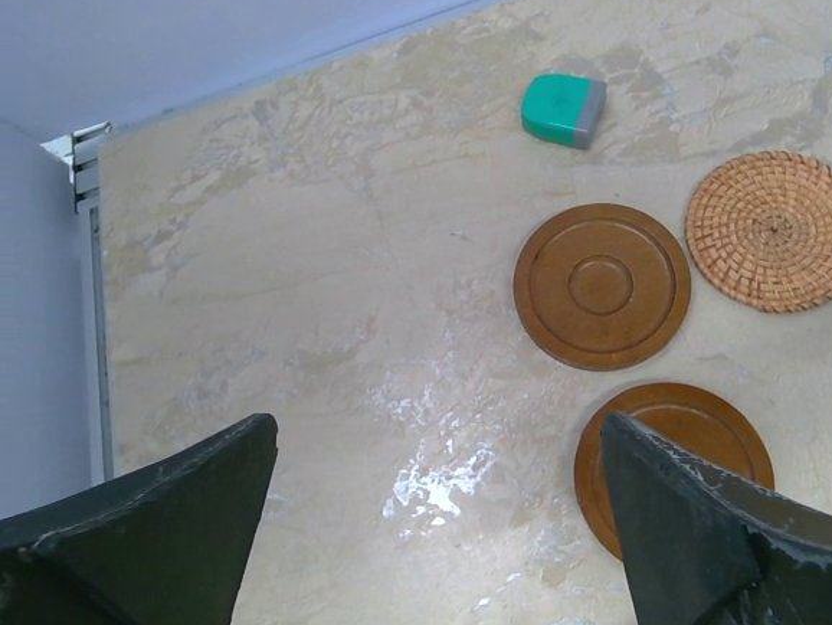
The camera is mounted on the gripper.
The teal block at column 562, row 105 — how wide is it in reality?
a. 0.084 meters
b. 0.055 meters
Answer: b.
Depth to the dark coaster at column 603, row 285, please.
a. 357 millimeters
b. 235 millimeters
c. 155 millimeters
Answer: a.
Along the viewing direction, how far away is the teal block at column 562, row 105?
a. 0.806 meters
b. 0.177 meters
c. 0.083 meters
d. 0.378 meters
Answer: d.
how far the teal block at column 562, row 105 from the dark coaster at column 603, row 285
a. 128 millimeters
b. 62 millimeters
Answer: a.
